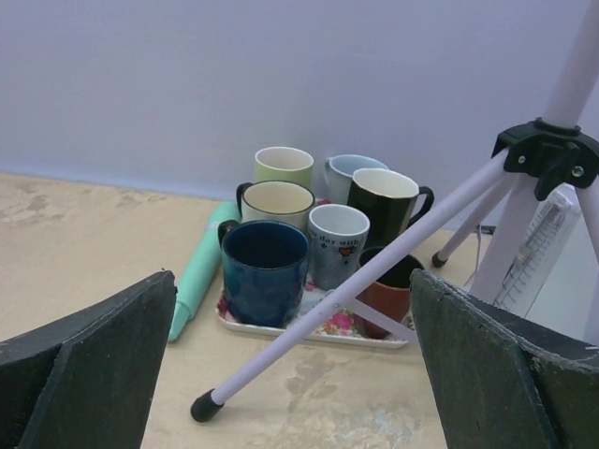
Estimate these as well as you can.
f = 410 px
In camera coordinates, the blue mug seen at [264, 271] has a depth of 37.8 cm.
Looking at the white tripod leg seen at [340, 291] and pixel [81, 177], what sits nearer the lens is the white tripod leg seen at [340, 291].
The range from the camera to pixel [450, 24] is 54.1 cm.
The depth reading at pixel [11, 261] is 47.5 cm.
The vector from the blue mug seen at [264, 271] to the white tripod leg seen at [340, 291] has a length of 10.8 cm.
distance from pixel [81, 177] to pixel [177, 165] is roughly 16.7 cm
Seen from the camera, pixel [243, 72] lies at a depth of 58.7 cm.
